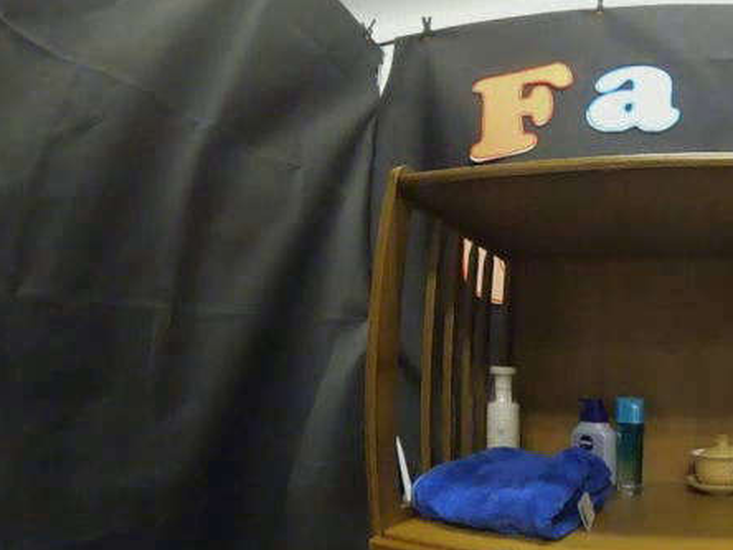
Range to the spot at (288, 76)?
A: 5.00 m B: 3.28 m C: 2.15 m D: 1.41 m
D
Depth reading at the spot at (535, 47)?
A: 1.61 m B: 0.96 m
A
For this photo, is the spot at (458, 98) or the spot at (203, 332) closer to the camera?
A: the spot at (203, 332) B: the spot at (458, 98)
A
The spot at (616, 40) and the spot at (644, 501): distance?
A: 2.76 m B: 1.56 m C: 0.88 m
B
